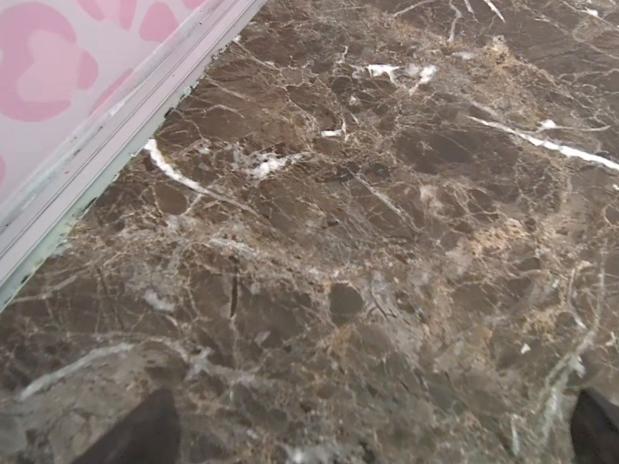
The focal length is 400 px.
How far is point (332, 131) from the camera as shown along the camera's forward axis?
0.220 m

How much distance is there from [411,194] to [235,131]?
0.102 m

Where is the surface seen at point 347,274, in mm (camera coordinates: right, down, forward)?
(19, 18, 189)

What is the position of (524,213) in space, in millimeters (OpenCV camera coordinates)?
(111, -9, 192)

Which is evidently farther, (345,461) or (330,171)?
(330,171)

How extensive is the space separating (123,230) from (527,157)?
0.209 metres

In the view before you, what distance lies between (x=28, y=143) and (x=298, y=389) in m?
0.217

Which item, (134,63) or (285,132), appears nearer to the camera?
(285,132)

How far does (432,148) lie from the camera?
0.211 meters

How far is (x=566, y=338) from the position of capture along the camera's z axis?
0.552 ft

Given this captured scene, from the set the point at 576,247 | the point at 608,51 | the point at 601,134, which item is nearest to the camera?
the point at 576,247

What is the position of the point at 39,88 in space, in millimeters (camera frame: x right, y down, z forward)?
(-155, -81, 256)

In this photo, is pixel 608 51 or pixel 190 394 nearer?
pixel 190 394

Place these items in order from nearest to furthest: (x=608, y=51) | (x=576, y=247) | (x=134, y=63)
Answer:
(x=576, y=247) → (x=608, y=51) → (x=134, y=63)

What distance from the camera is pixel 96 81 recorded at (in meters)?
0.285

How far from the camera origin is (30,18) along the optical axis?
0.768 ft

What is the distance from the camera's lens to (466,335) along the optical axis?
173mm

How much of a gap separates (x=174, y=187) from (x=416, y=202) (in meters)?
0.122

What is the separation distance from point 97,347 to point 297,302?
0.082m

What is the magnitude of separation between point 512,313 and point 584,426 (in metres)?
0.093

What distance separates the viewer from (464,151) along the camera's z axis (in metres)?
0.209

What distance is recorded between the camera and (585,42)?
23.4 centimetres

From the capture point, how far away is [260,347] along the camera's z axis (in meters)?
0.180
